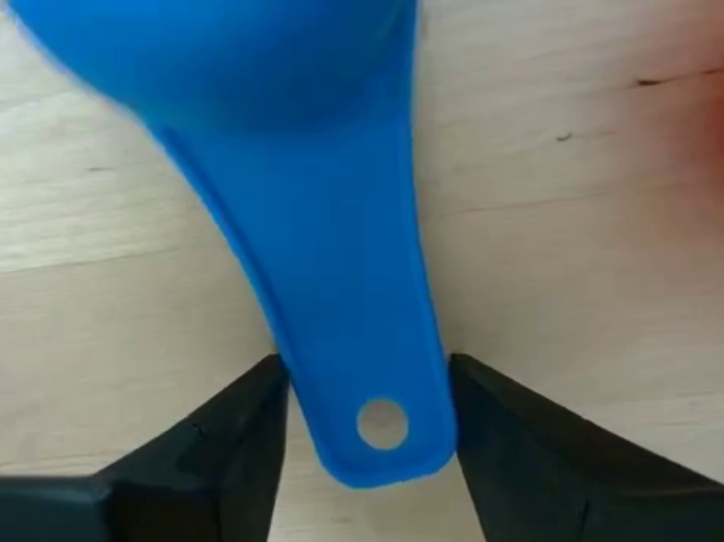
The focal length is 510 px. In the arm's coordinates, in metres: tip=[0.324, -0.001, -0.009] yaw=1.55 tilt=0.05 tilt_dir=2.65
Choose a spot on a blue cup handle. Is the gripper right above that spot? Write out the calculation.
Blue cup handle: at (354, 312)
Where the gripper would land: (365, 373)
Offset right in the image ~ -0.003 m
Offset up in the image ~ 0.015 m
Image right, in the arm's axes = (cos(yaw), sin(yaw)) = (cos(1.55), sin(1.55)) = (0.021, 1.000)
Image up, in the arm's axes = (-sin(yaw), cos(yaw)) = (-1.000, 0.021)
Move = offset right * image right + offset up * image up = -0.003 * (0.021, 1.000) + 0.015 * (-1.000, 0.021) = (-0.015, -0.003) m
Goal = tip + move = (0.324, -0.001) + (-0.015, -0.003) = (0.309, -0.004) m
Length of the move = sqrt((-0.015)**2 + (-0.003)**2) = 0.015 m
Lined up (within 0.02 m)? 0.015 < 0.02, so yes
